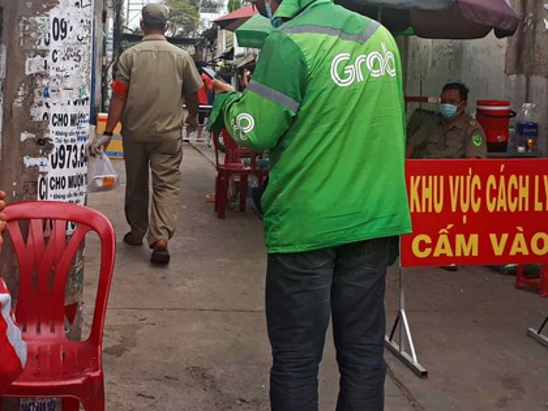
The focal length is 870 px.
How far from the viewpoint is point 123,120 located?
6997 millimetres

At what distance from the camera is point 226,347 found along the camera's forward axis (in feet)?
16.3

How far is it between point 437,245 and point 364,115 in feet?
6.93

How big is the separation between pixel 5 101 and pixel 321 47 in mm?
1248

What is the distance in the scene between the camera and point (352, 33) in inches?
120

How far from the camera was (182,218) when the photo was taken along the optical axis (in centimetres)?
891

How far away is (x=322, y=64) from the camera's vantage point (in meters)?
2.98

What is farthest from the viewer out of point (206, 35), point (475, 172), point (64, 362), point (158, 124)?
point (206, 35)

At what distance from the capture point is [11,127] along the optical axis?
332cm

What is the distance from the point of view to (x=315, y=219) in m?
2.97

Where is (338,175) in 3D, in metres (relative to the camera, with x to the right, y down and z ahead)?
(0.22, -0.10, 3.00)

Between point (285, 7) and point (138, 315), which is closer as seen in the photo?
point (285, 7)

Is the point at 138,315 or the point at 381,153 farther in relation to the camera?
the point at 138,315

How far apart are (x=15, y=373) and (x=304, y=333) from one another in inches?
66.9

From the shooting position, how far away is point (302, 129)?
3.01m

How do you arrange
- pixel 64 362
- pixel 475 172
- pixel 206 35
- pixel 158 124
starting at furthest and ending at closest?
pixel 206 35 → pixel 158 124 → pixel 475 172 → pixel 64 362

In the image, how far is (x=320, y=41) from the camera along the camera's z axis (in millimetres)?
2990

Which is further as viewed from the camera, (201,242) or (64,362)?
(201,242)

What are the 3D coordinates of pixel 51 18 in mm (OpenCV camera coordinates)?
(-851, -714, 3289)

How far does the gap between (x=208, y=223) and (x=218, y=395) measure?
453cm

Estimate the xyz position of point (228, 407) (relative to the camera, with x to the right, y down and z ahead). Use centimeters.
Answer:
(-21, 95, 413)

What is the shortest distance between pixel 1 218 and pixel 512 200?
3938 millimetres

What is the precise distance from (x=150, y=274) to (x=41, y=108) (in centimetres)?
332
